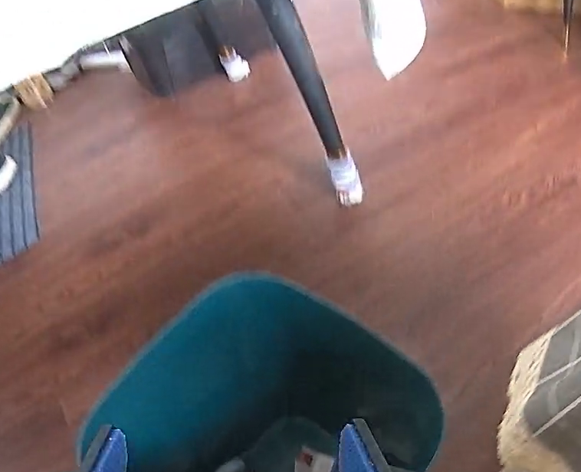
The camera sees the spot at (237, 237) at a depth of 31.3 inches.
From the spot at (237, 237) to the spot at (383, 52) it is 15.9 inches.
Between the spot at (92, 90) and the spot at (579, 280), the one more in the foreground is the spot at (579, 280).
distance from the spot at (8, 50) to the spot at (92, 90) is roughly 40.3 inches
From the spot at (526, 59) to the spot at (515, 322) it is 31.9 inches.
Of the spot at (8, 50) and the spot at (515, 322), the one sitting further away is the spot at (515, 322).
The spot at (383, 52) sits 20.5 inches from the camera.
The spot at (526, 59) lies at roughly 42.4 inches from the camera.
